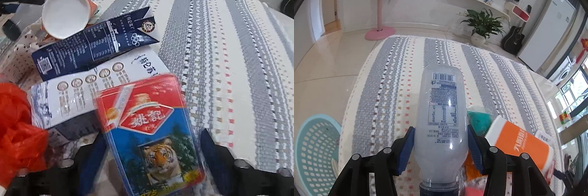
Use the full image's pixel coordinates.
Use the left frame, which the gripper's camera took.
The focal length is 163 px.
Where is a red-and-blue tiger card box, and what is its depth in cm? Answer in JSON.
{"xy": [150, 131], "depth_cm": 9.9}
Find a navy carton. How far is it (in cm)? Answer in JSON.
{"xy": [95, 47], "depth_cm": 15.2}
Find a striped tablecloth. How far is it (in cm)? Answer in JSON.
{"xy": [235, 78], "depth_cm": 18.5}
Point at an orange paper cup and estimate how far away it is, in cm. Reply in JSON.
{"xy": [66, 12], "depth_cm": 13.7}
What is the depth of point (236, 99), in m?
0.168
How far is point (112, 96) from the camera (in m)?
0.099
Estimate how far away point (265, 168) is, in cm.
12.5
